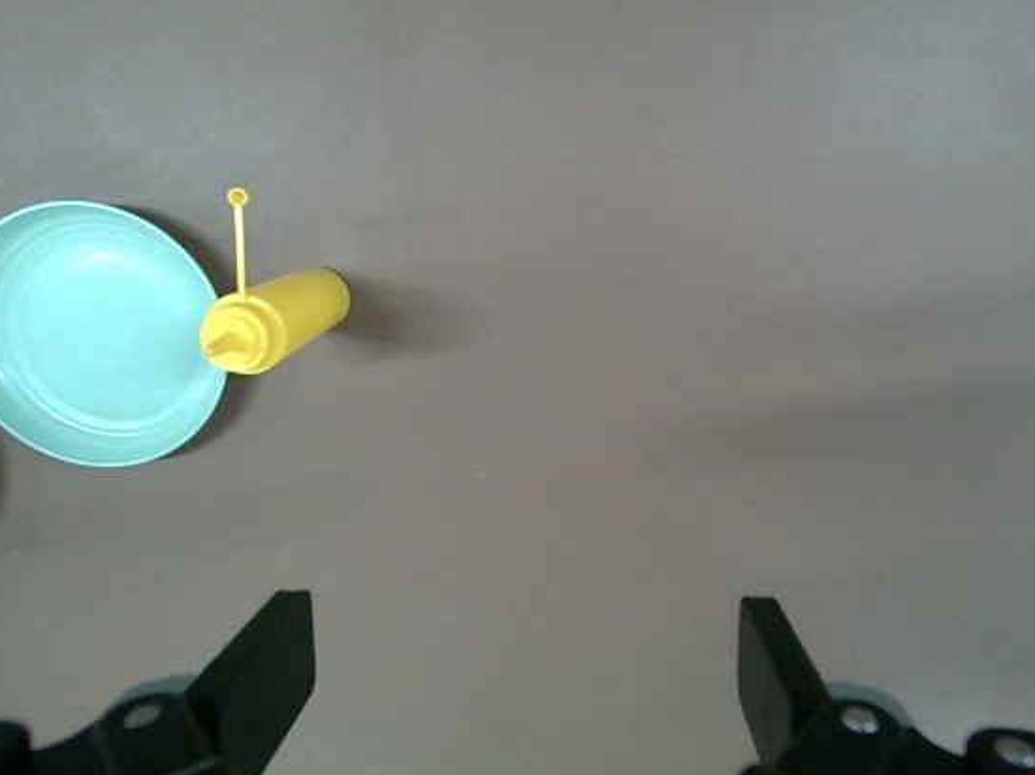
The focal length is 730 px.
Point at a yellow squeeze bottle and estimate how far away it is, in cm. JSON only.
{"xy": [256, 326], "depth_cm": 40.6}
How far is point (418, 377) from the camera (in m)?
0.567
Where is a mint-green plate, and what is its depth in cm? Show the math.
Location: (93, 371)
Opposite edges: (99, 204), (99, 465)
Span in pixels = 465 - 204 = 261 px
Physical span ~ 19.7 cm
Distance = focal length * physical span / span in pixels = 730 * 19.7 / 261 = 55.1 cm
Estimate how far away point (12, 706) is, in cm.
61.8
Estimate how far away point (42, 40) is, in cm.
50.9
